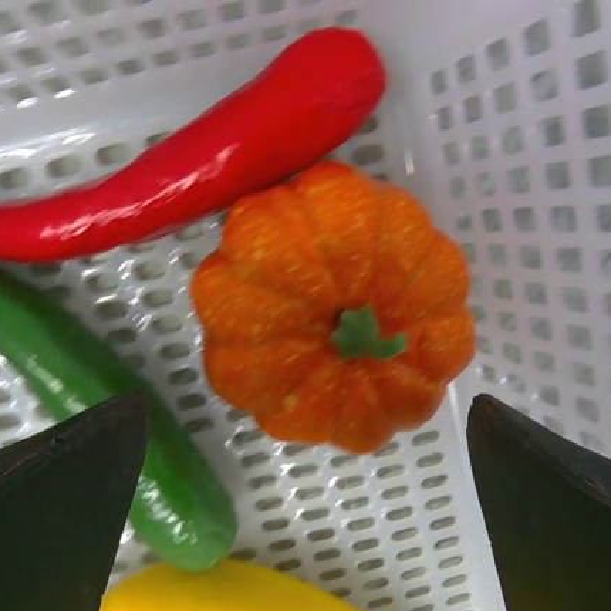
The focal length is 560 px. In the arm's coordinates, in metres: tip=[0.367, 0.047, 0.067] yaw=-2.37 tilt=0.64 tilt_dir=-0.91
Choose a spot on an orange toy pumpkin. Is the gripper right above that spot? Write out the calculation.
Orange toy pumpkin: pixel (330, 294)
Where the gripper would land: (303, 407)
Gap right in the picture ~ 0.007 m
Gap up in the picture ~ 0.031 m
Picture right, in the arm's axes = (cos(yaw), sin(yaw)) = (cos(-2.37), sin(-2.37)) = (-0.717, -0.697)
Picture up, in the arm's axes = (-sin(yaw), cos(yaw)) = (0.697, -0.717)
Move = gap right * picture right + gap up * picture up = 0.007 * (-0.717, -0.697) + 0.031 * (0.697, -0.717) = (0.017, -0.027) m
New position = tip + move = (0.367, 0.047) + (0.017, -0.027) = (0.384, 0.020) m
Length of the move = sqrt(0.017**2 + (-0.027)**2) = 0.032 m
Lined up (within 0.02 m)? 0.032 >= 0.02, so no
